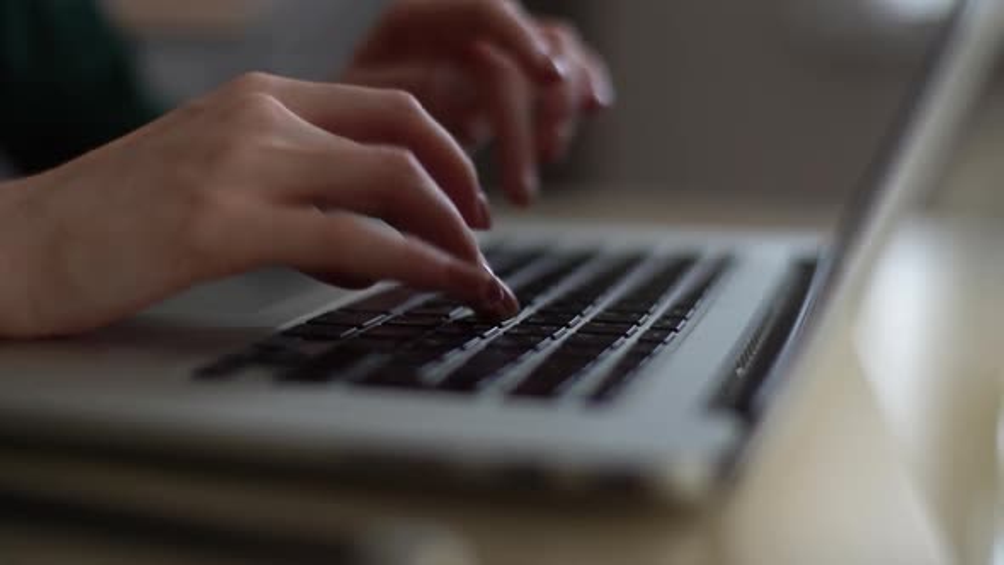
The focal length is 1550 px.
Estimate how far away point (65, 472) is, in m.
0.421
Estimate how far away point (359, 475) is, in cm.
40.4
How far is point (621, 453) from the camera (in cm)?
38.8
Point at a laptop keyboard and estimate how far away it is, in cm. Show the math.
Pixel: (507, 356)
Opposite edges: (196, 376), (722, 274)
Size in the image = √((722 − 196)² + (376 − 274)²) = 536 px
True size ≈ 18.0 cm
Depth = focal length × true size / size in the image = 1550 × 18.0 / 536 = 52.1 cm
